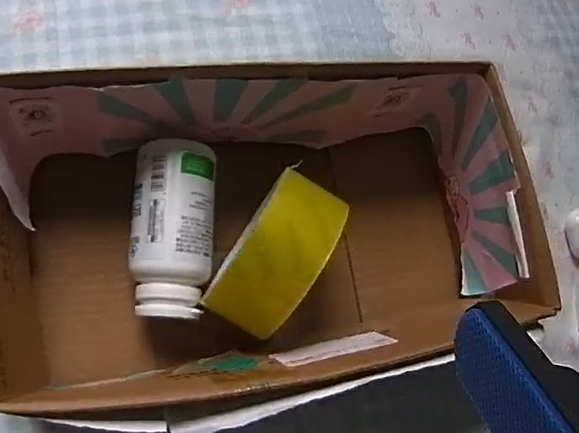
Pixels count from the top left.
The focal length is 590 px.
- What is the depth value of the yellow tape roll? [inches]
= 11.7
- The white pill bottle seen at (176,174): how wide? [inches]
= 1.9
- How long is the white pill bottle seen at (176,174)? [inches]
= 4.2
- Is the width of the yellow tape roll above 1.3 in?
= Yep
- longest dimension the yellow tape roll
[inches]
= 3.4
